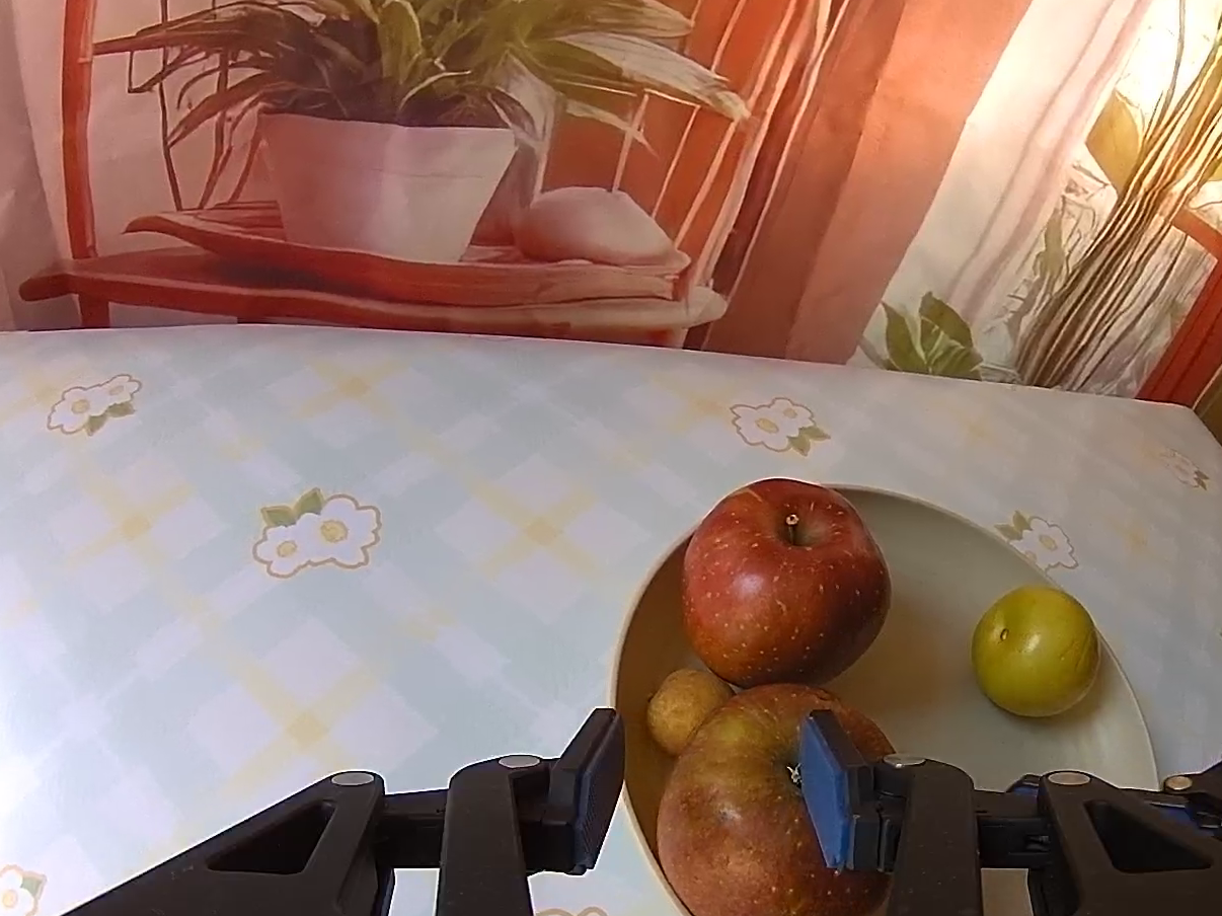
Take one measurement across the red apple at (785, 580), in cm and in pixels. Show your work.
Real size ≈ 5.9 cm
Edges: (682, 588), (888, 574)
Size in pixels = √((888 - 682)² + (588 - 574)²) = 206 px
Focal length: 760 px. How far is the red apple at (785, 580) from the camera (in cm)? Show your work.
Distance = focal length · real size / size in pixels = 760 · 5.9 / 206 = 21.8 cm
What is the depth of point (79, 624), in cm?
18.4
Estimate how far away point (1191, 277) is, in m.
0.503
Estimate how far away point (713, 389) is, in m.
0.349
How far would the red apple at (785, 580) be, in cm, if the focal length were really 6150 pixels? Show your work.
Distance = focal length · real size / size in pixels = 6150 · 5.9 / 206 = 176.1 cm
